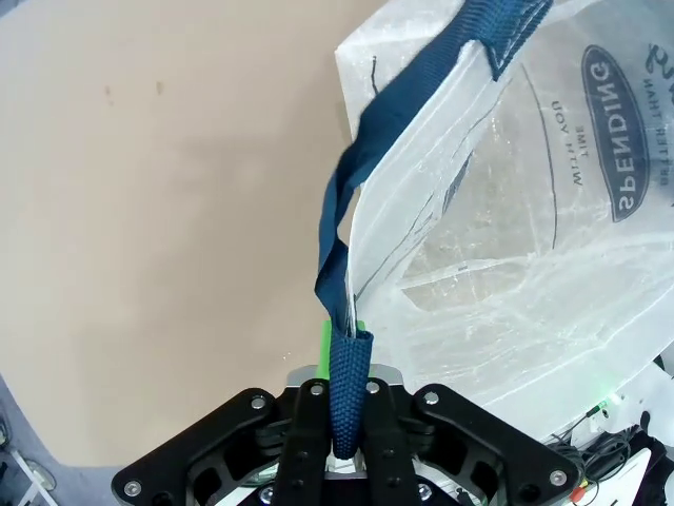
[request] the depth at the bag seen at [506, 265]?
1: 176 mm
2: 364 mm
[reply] 2
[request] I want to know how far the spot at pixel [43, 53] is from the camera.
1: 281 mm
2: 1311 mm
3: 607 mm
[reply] 1
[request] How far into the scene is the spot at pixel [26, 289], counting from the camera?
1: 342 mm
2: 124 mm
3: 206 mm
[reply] 1
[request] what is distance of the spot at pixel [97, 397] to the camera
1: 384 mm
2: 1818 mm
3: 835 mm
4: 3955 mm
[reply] 1
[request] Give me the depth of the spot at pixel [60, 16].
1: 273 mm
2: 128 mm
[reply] 1
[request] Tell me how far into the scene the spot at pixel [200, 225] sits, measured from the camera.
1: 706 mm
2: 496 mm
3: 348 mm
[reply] 3
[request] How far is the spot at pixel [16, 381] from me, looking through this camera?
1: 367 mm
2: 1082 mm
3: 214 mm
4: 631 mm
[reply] 1
